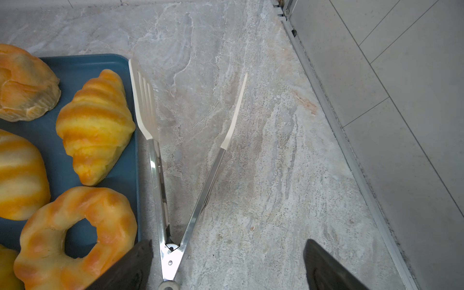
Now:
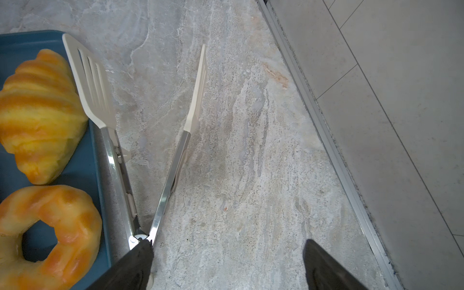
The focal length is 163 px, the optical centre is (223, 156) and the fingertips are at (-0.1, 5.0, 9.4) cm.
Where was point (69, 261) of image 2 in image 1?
[107, 261]
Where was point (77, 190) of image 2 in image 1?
[119, 194]
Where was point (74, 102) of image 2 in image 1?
[126, 115]
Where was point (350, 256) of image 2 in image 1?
out of view
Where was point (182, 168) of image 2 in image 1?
[214, 183]
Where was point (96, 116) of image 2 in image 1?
[146, 128]
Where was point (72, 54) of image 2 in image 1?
[134, 75]
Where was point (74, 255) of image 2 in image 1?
[112, 256]
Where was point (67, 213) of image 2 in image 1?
[109, 214]
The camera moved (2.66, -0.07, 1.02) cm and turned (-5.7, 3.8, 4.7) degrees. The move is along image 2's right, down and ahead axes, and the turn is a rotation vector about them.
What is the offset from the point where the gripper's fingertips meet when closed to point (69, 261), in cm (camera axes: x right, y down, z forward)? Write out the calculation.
Same point in image 1: (107, 261)
Lens distortion: small
Corrected for the turn = (107, 261) rotated by (5.7, -3.8, -4.7) degrees = (106, 253)
Parallax in x = 106 - 69 = 37 px
Pixels from centre = 106 - 223 = -117 px
Depth = (focal length * move right - pixels from centre * move ahead) / parallax = (163 * 2.66 - (-117) * 1.02) / 37 = (433.58 - (-119.34)) / 37 = 552.92 / 37 = 14.9 cm
Right of the camera: about -14.1 cm
Down from the camera: about 9.0 cm
Offset = (right, down, depth) - fingertips = (-14.1, 9.0, 14.9) - (-0.1, 5.0, 9.4) = (-14.0, 4.0, 5.5) cm
Between the fingers? no
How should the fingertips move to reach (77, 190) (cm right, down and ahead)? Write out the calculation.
Same point in image 1: (119, 194)
Lens distortion: small
Corrected for the turn = (119, 194) rotated by (5.7, -3.8, -4.7) degrees = (108, 188)
Parallax in x = 108 - 77 = 31 px
Pixels from centre = 108 - 223 = -115 px
Depth = (focal length * move right - pixels from centre * move ahead) / parallax = (163 * 2.66 - (-115) * 1.02) / 31 = (433.58 - (-117.3)) / 31 = 550.88 / 31 = 17.8 cm
Right of the camera: about -16.0 cm
Down from the camera: about 3.5 cm
Offset = (right, down, depth) - fingertips = (-16.0, 3.5, 17.8) - (-0.1, 5.0, 9.4) = (-15.9, -1.5, 8.4) cm
Between the fingers? no
